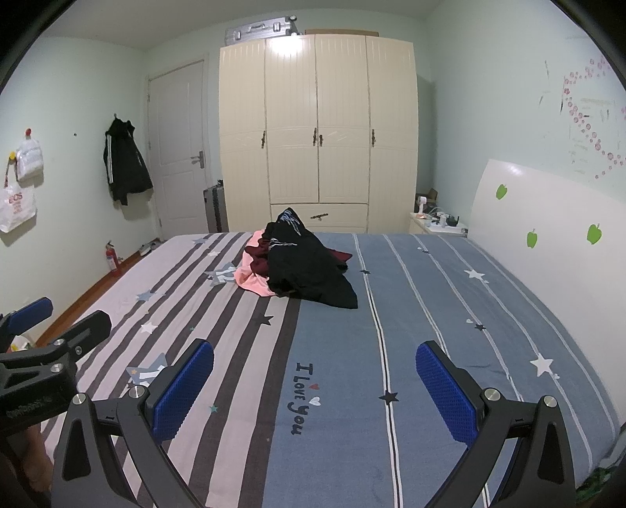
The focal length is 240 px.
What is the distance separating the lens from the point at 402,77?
1404 millimetres

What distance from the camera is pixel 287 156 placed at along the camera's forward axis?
1.763 m

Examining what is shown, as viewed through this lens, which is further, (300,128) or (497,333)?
(300,128)

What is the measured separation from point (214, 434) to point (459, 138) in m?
2.351

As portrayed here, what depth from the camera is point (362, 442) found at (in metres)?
0.370

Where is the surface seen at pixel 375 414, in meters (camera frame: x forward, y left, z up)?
(0.428, -0.131, -0.299)

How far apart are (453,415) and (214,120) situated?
9.298ft

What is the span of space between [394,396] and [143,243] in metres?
3.021

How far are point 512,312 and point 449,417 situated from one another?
932 mm

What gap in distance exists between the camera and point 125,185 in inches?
73.08

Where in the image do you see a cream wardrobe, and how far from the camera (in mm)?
(317, 129), 1659 mm

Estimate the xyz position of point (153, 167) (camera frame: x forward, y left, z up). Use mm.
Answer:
(2272, 1930, 1260)

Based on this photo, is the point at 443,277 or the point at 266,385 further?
the point at 443,277

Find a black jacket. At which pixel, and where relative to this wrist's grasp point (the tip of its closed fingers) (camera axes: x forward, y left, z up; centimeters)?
(125, 164), offset (165.7, 197.1, 116.2)

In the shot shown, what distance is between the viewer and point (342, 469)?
0.321 meters

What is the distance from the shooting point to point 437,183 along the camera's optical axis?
6.984 feet

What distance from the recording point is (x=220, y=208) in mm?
2087

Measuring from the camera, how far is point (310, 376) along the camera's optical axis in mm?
527

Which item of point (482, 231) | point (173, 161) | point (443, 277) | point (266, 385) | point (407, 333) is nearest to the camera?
point (266, 385)
